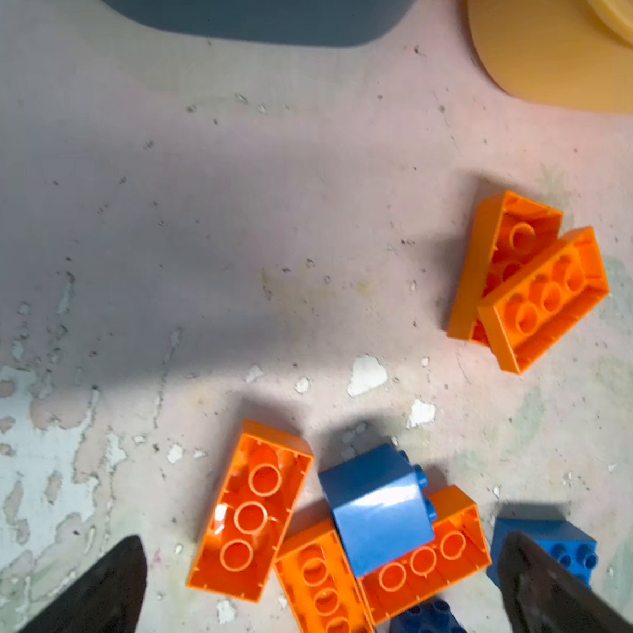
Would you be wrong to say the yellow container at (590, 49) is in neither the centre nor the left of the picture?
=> no
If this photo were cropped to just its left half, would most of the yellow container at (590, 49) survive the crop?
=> no
